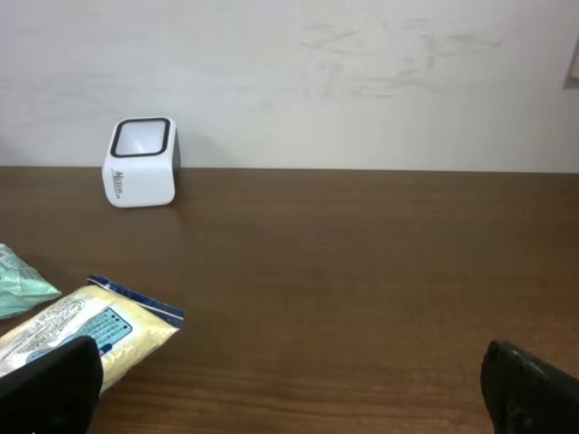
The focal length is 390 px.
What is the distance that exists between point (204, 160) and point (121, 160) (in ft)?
0.512

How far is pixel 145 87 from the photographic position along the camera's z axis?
1.910 ft

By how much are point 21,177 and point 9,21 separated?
0.755 feet

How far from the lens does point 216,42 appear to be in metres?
0.543

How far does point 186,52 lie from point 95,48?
13.4 centimetres

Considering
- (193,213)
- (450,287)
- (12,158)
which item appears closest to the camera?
(450,287)

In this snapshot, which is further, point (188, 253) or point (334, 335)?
point (188, 253)

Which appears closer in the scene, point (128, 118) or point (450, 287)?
point (450, 287)

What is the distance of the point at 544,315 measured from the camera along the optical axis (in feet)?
1.114

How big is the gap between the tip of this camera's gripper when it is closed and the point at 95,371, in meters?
0.047

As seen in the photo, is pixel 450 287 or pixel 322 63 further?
pixel 322 63

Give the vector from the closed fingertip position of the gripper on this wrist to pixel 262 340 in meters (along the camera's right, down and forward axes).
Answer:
(-0.022, 0.066, 0.225)

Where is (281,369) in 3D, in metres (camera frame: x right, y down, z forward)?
(-0.006, 0.115, 0.295)

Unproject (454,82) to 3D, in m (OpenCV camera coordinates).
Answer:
(0.230, -0.188, 0.543)

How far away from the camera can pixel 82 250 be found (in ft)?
1.448

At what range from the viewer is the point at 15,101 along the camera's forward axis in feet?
2.004

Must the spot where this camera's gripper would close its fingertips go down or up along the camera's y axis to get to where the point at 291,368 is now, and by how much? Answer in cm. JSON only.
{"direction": "down", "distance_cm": 8.0}

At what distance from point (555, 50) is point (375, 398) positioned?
51.2 centimetres

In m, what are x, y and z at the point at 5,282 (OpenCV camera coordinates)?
(-0.250, 0.058, 0.341)

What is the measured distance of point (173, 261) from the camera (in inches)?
16.51

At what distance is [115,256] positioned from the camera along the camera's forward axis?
428 mm

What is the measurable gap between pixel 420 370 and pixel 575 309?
16.9 centimetres

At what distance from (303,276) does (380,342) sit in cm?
10.6

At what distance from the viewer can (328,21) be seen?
1.697ft

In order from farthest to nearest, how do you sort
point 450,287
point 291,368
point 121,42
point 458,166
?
1. point 458,166
2. point 121,42
3. point 450,287
4. point 291,368

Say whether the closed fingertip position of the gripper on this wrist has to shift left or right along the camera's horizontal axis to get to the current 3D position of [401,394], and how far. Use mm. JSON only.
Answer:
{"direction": "right", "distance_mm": 79}

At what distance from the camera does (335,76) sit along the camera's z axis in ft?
1.812
